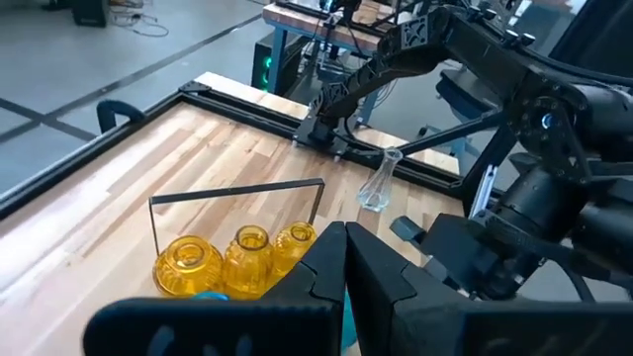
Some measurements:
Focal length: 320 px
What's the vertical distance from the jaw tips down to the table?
I'd estimate 363 millimeters.
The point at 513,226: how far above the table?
Its height is 287 millimeters.
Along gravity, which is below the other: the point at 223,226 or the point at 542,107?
It's the point at 223,226.
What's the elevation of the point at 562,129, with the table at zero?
Its height is 361 millimeters.
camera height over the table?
The camera is at 446 millimeters.
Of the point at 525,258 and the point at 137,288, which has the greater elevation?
It's the point at 525,258.
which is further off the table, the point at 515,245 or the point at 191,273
It's the point at 515,245.
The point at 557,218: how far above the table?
It's 301 millimeters up.
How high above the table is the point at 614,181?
It's 346 millimeters up.
